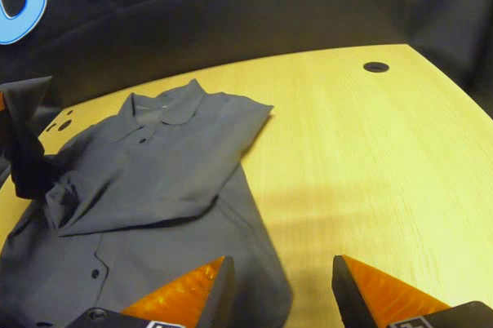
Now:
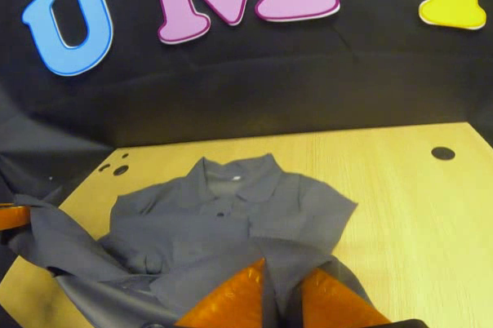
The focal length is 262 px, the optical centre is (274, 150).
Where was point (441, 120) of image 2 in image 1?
[377, 42]
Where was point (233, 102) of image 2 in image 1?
[160, 40]
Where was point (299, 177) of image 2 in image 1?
[221, 95]
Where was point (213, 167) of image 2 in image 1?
[142, 101]
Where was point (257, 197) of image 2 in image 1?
[179, 119]
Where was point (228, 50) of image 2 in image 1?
out of view
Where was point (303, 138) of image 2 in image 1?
[232, 66]
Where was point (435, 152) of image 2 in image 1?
[367, 66]
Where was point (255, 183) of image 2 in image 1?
[177, 106]
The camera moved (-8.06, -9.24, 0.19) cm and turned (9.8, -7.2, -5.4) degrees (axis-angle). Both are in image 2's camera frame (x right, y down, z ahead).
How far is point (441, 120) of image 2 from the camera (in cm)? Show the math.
Match in image 1: (377, 42)
Lens distortion: too large to triangulate
Depth by eye ≈ 56.8 cm
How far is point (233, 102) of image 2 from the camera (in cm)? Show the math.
Match in image 1: (160, 40)
Lens distortion: too large to triangulate
Depth by eye ≈ 60.2 cm
